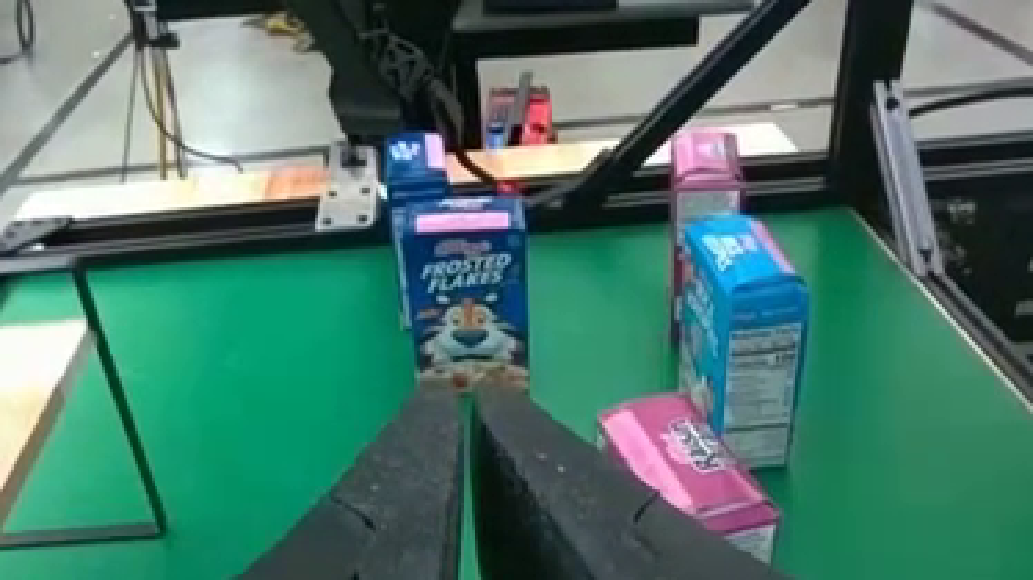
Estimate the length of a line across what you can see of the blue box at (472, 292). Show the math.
Real size ≈ 7.0 cm
Endpoints: (410, 292), (526, 292)
Size in pixels = 526 − 410 = 116 px
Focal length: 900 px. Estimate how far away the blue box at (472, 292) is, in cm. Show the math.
Depth = focal length × real size ÷ size in pixels = 900 × 7.0 ÷ 116 = 54.3 cm
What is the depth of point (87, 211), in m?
0.861
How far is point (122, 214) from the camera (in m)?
0.849
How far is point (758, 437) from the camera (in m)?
0.474
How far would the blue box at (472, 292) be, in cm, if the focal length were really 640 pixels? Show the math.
Depth = focal length × real size ÷ size in pixels = 640 × 7.0 ÷ 116 = 38.6 cm
